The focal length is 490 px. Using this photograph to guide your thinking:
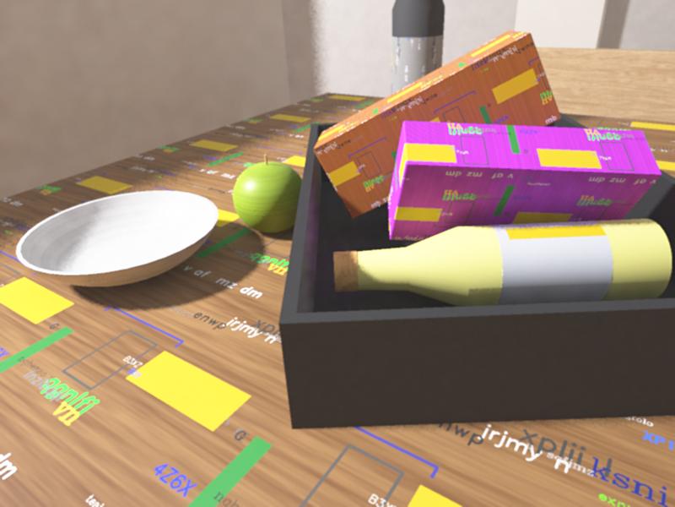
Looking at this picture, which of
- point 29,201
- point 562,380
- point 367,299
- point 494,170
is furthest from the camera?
point 29,201

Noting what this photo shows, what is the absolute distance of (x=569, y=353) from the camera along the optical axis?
10.12 inches

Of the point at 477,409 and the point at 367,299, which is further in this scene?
the point at 367,299

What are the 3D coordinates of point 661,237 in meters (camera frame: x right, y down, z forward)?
(0.224, -0.011, 0.341)

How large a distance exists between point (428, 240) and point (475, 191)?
0.048 meters

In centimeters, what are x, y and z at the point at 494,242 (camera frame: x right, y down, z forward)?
(10.9, -0.7, 34.3)

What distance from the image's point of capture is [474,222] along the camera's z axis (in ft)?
1.247

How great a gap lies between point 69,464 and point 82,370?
0.264 feet

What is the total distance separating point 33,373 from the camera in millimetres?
335

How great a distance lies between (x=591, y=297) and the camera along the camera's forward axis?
35.1 cm

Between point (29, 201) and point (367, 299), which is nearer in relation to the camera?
point (367, 299)

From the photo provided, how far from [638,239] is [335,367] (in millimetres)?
234

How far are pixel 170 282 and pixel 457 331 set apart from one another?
27.6cm

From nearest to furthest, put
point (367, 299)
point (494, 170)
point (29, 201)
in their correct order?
point (494, 170) < point (367, 299) < point (29, 201)

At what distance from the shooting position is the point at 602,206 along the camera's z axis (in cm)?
36.0

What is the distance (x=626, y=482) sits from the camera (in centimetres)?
24.5

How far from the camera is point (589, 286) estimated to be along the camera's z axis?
1.122 feet

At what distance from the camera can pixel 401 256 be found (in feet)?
1.171

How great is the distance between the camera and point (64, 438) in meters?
0.285

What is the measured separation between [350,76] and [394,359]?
8.857 feet

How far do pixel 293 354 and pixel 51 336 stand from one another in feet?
0.734

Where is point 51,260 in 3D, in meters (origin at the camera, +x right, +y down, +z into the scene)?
(-0.258, 0.006, 0.444)
